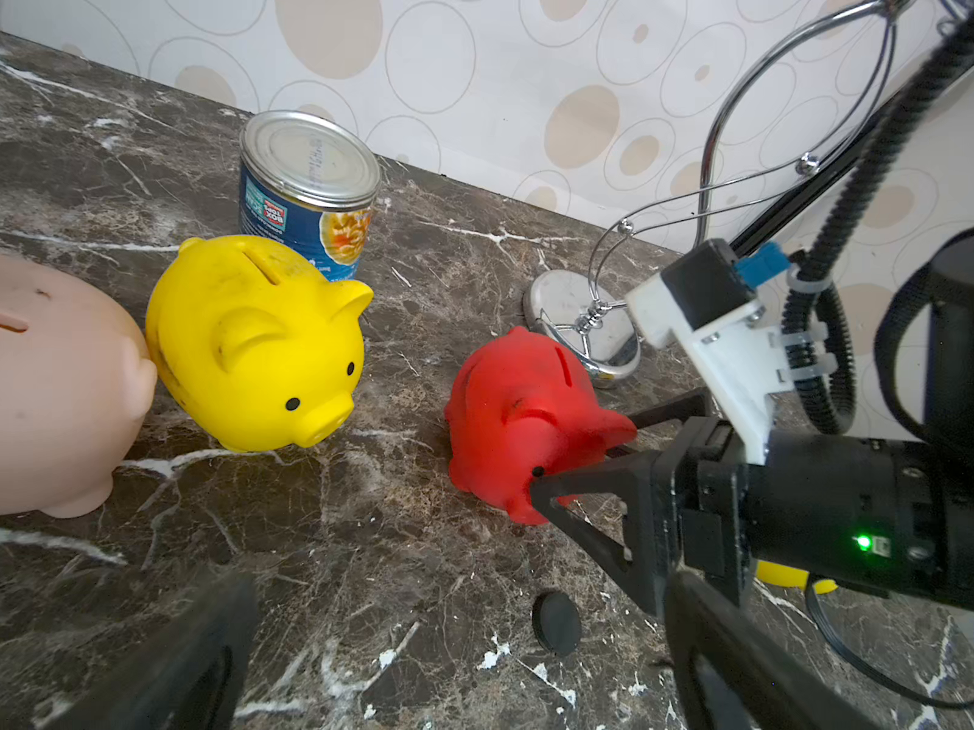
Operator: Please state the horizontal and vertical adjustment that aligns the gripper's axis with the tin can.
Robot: Slide 8.6 cm left and 6.8 cm up.
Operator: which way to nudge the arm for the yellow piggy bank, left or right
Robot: It's left for the yellow piggy bank.
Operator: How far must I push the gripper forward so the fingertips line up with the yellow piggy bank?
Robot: Approx. 10.0 cm.
